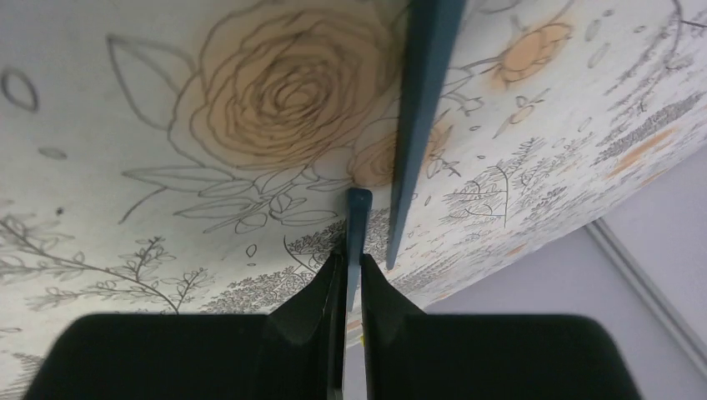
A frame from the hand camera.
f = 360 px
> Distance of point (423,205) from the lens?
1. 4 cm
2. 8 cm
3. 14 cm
3.
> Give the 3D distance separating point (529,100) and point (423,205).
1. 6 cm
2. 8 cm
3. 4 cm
1.
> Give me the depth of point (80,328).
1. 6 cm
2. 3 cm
2.
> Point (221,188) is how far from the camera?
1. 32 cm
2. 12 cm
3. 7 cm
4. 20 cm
3.
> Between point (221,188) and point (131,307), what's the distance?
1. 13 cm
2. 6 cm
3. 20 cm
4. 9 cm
2.
